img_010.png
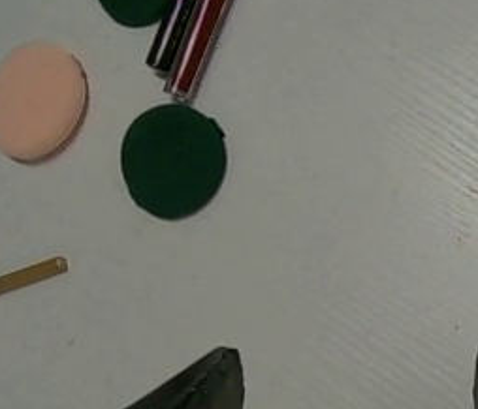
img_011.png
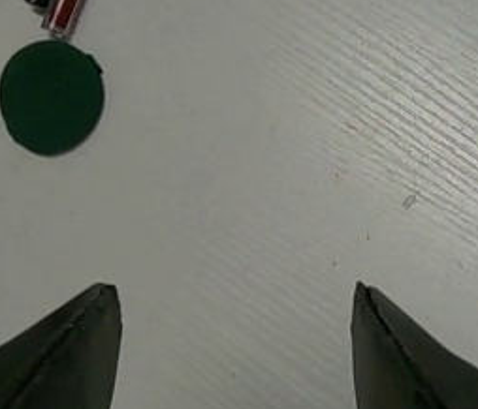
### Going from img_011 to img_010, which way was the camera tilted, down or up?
Up

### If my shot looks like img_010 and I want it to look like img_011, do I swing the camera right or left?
Right

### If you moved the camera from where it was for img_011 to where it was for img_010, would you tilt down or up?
Up

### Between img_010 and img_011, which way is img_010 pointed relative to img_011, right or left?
Left

